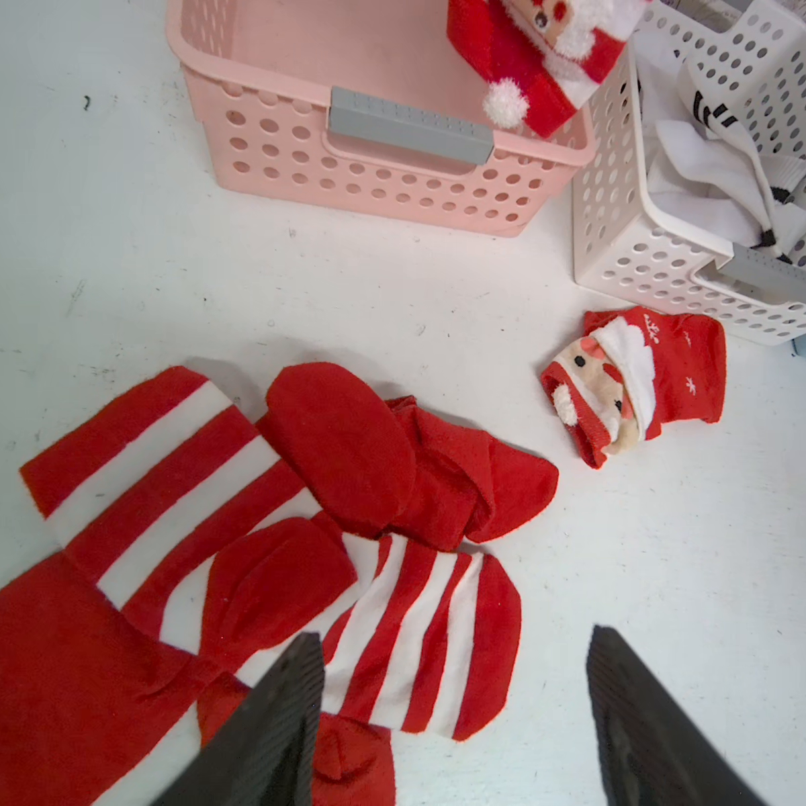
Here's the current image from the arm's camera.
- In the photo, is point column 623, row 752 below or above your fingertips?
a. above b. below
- b.
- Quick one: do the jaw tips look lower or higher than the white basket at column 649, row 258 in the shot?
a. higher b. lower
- b.
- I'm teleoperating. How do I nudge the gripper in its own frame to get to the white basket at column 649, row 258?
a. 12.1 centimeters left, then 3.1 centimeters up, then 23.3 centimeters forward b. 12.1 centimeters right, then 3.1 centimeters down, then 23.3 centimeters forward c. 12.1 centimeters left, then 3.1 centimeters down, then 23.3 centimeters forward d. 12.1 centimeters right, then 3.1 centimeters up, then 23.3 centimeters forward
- d.
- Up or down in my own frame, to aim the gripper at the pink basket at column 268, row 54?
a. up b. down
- a.
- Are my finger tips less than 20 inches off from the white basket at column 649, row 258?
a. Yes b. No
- a.
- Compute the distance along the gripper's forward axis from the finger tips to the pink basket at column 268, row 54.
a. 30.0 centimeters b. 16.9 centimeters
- a.
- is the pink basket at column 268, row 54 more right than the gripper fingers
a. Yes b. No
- b.
